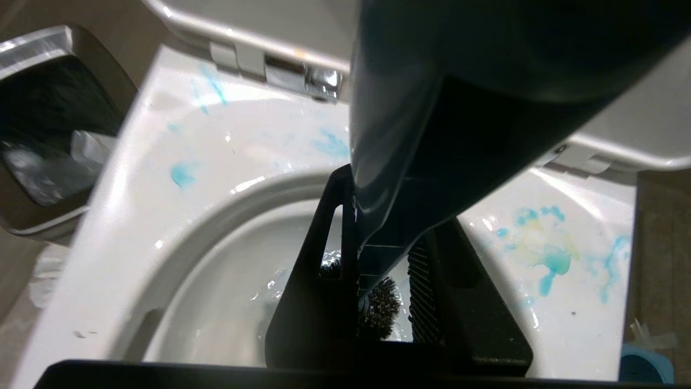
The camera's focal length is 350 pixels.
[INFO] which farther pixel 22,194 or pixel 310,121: pixel 22,194
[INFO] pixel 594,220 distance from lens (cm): 27.5
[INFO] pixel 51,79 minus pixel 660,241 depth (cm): -24.9
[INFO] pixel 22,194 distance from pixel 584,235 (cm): 52.6
